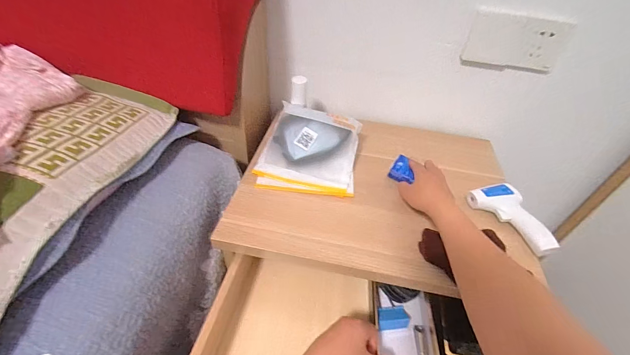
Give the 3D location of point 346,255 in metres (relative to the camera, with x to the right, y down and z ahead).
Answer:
(0.047, 0.118, 0.463)

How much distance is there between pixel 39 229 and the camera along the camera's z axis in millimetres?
348

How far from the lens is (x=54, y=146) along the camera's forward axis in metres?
0.402

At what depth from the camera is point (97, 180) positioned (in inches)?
16.14

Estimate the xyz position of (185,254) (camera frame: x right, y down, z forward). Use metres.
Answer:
(-0.193, 0.115, 0.455)

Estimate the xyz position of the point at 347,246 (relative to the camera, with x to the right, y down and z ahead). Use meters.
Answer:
(0.050, 0.108, 0.477)

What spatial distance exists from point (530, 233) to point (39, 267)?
0.670m

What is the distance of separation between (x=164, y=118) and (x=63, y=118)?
135 mm

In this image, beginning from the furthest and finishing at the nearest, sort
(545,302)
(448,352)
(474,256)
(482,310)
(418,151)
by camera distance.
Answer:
1. (418,151)
2. (448,352)
3. (474,256)
4. (482,310)
5. (545,302)

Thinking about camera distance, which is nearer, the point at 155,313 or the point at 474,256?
the point at 474,256

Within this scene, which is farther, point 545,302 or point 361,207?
point 361,207

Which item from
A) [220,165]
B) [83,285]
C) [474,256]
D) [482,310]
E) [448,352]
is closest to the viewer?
[482,310]

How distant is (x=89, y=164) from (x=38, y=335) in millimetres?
205

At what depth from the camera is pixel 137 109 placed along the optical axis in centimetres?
50.8

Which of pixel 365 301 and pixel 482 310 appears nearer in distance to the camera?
pixel 482 310

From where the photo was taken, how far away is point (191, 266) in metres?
0.472

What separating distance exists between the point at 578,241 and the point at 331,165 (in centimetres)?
63.3

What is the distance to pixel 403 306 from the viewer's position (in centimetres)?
52.1

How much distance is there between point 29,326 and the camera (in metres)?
0.331

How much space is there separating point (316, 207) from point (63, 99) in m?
0.419

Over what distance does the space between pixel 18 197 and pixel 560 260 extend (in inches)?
40.63

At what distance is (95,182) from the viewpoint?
407 mm

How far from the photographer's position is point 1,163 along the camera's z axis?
0.353 meters
